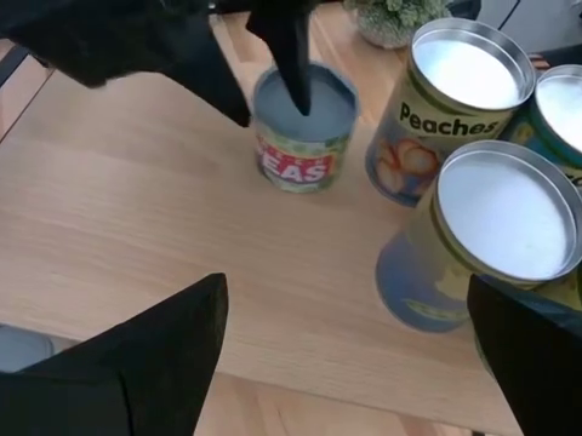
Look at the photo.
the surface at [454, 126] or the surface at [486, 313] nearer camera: surface at [486, 313]
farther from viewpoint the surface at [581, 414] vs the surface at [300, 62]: surface at [300, 62]
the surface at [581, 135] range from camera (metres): 0.19
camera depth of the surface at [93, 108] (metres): 0.29
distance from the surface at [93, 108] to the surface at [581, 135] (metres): 0.30
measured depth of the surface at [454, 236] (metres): 0.15
